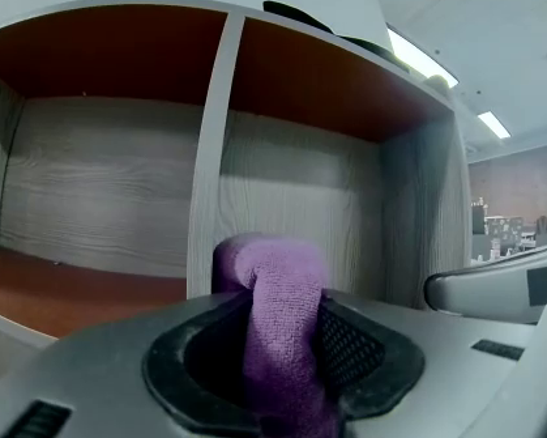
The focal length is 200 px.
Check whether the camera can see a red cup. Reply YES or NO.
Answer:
NO.
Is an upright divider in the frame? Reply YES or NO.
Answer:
YES.
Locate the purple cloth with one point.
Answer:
[278, 294]
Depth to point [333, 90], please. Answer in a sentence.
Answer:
It's 6.6 in away.
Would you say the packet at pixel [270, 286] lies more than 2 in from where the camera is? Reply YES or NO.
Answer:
I don't see the packet anywhere in the frame.
